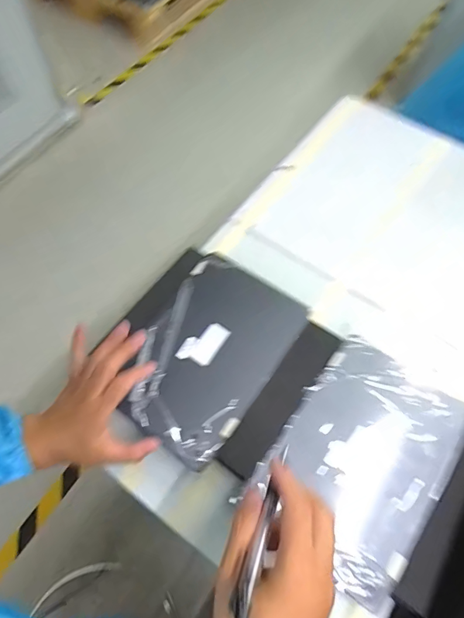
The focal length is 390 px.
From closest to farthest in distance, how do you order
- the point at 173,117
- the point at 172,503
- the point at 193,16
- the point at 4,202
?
the point at 172,503
the point at 4,202
the point at 173,117
the point at 193,16

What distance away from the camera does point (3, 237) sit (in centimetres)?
142.8

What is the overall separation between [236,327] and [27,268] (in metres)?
1.314

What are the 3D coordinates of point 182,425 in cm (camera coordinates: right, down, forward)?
(-5.9, 13.6, 44.4)

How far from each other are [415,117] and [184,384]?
3.013 feet

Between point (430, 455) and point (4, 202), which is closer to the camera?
point (430, 455)

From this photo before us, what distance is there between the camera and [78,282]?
163.0cm

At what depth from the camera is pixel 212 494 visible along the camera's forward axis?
1.470 ft

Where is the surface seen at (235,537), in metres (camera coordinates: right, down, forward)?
(0.001, 0.169, 0.284)

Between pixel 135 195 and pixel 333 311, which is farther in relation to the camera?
pixel 135 195

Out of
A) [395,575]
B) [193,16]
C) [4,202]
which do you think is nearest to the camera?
[395,575]

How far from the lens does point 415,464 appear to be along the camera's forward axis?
1.471ft

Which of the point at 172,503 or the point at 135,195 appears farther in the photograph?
the point at 135,195

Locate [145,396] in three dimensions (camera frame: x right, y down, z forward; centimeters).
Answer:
(-10.5, 10.5, 45.7)

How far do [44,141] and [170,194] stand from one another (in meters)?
0.504

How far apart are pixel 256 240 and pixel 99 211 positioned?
3.698 ft

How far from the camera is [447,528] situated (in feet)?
1.403

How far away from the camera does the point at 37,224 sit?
1.477 metres

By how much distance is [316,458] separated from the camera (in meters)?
0.445

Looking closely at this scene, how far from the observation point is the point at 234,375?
481 mm

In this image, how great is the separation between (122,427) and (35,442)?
0.308ft

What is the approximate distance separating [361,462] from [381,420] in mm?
56

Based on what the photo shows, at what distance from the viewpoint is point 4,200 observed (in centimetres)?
138.0
